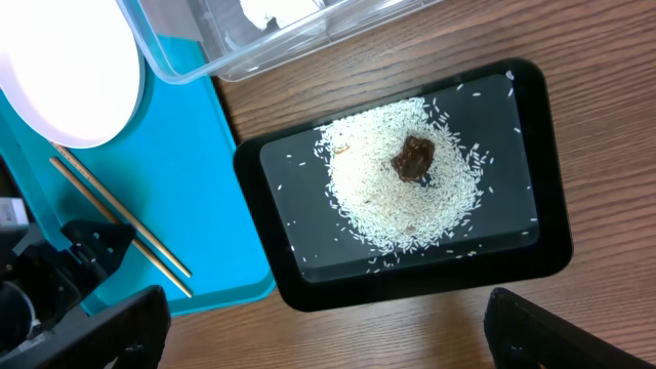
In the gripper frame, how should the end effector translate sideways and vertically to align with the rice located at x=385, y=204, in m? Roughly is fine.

Right by 0.06 metres, down by 0.09 metres.

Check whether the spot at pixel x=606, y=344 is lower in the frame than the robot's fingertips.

Yes.

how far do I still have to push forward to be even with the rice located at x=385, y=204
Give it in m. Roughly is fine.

0.22 metres.

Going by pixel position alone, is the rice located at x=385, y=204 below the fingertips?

No.

